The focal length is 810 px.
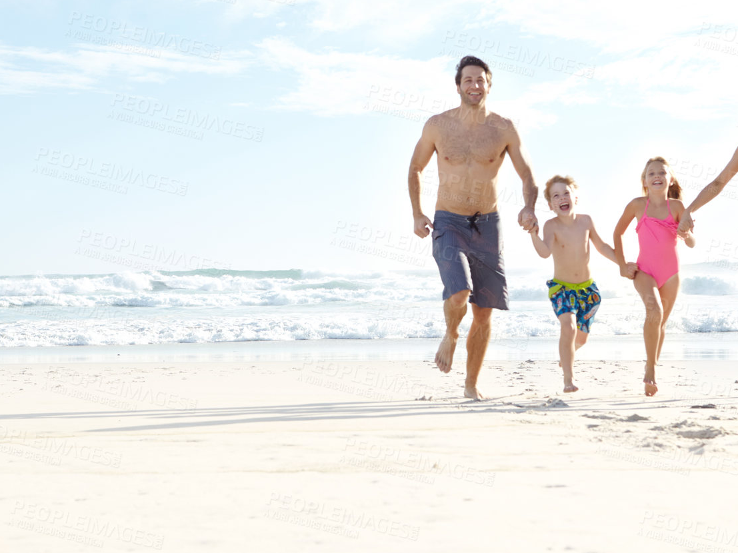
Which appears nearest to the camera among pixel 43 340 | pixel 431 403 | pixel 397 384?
pixel 431 403

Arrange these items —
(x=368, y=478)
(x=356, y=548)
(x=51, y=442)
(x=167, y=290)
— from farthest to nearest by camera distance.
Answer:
(x=167, y=290) → (x=51, y=442) → (x=368, y=478) → (x=356, y=548)

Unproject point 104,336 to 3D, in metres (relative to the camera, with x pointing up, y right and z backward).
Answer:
(-0.94, -4.18, -13.12)

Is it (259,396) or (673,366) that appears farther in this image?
(673,366)

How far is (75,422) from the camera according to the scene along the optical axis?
4.68 metres

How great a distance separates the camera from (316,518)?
98.2 inches

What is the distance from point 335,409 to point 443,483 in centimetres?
231

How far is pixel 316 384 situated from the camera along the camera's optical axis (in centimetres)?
684

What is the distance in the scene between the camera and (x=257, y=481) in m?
2.98

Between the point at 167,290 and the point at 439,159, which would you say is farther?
the point at 167,290

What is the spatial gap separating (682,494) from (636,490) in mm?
151

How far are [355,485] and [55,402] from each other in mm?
3638

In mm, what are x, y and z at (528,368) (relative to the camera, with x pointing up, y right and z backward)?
(-899, 1553, -7856)

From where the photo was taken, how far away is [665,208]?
6.02 m

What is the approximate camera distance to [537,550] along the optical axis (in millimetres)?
2149

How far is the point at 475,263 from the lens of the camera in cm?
560

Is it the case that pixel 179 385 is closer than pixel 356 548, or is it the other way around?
pixel 356 548

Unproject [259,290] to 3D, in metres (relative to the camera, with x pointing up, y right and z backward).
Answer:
(-0.46, -3.67, -27.67)

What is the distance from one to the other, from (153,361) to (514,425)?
244 inches

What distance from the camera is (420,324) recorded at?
1409cm

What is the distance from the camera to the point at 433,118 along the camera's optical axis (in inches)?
224

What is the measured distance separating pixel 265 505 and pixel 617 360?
6632 mm

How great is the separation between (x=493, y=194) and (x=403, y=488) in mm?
3140
